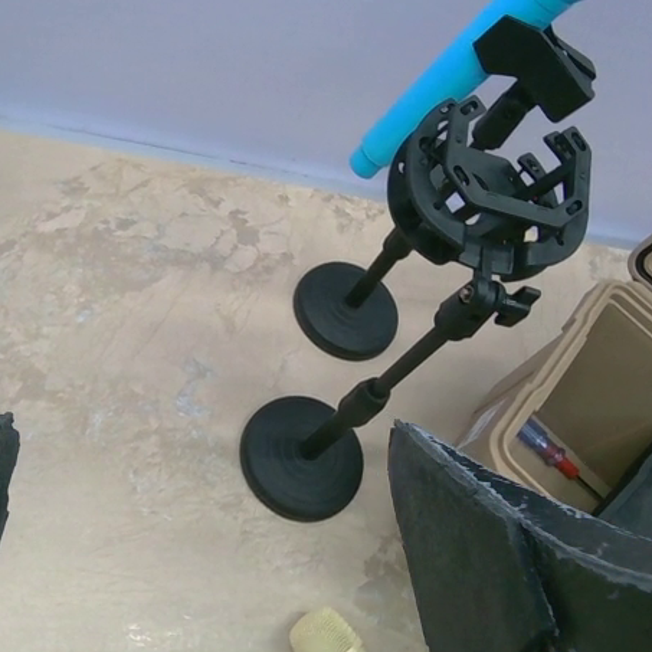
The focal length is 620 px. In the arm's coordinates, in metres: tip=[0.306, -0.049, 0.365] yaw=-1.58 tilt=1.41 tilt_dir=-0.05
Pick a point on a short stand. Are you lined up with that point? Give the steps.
Short stand: at (301, 454)
Where the gripper would land if lowered straight down: (96, 621)
Offset right in the picture: about 0.155 m
Offset up in the picture: about 0.132 m
Picture right, in the arm's axes = (cos(yaw), sin(yaw)) = (cos(-1.58), sin(-1.58)) = (-0.009, -1.000)
Picture up, in the arm's axes = (-sin(yaw), cos(yaw)) = (1.000, -0.009)
Move = offset right * picture right + offset up * picture up = 0.155 * (-0.009, -1.000) + 0.132 * (1.000, -0.009) = (0.131, -0.156) m
New position = tip + move = (0.306, -0.049) + (0.131, -0.156) = (0.437, -0.205) m
Distance to move = sqrt(0.131^2 + (-0.156)^2) = 0.204 m
Lined up (within 0.02 m)? 0.204 >= 0.02, so no
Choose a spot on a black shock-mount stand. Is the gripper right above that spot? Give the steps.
Black shock-mount stand: at (480, 210)
Where the gripper would land if lowered straight down: (96, 621)
Offset right in the picture: about 0.154 m
Offset up in the picture: about 0.161 m
Picture right, in the arm's axes = (cos(yaw), sin(yaw)) = (cos(-1.58), sin(-1.58)) = (-0.009, -1.000)
Picture up, in the arm's axes = (-sin(yaw), cos(yaw)) = (1.000, -0.009)
Move = offset right * picture right + offset up * picture up = 0.154 * (-0.009, -1.000) + 0.161 * (1.000, -0.009) = (0.160, -0.155) m
New position = tip + move = (0.306, -0.049) + (0.160, -0.155) = (0.466, -0.204) m
Distance to move = sqrt(0.160^2 + (-0.155)^2) = 0.223 m
Lined up (within 0.02 m)? 0.223 >= 0.02, so no
